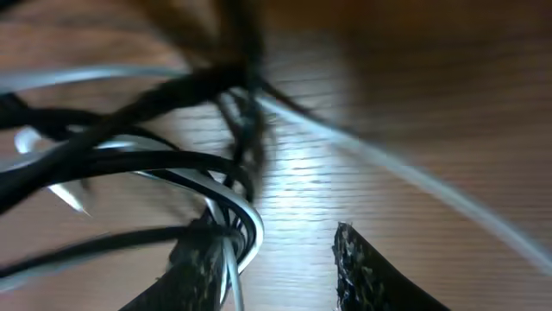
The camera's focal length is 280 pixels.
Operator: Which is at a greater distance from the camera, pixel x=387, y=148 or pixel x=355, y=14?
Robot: Pixel x=387, y=148.
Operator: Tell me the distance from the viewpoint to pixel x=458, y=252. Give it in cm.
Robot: 13.5 cm.
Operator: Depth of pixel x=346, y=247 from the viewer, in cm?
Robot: 8.7 cm.
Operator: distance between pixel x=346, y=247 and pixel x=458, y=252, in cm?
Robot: 8.4 cm.
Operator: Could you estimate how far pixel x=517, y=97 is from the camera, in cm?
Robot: 9.2 cm.
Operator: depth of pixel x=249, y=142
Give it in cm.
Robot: 11.2 cm.
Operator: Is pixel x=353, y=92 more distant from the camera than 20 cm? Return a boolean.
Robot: False
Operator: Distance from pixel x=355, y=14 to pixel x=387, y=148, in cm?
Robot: 5.0 cm.
